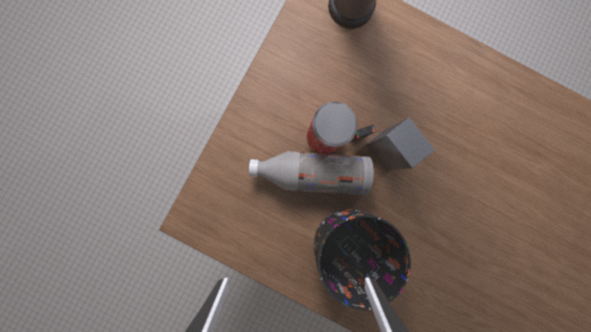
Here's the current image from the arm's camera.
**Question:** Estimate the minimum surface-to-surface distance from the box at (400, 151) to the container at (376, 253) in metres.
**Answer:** 0.088 metres

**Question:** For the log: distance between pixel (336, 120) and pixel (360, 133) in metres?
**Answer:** 0.085 metres

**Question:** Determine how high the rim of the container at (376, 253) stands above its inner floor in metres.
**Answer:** 0.099 metres

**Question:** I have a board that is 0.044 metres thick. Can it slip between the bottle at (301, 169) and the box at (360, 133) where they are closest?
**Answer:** Nope

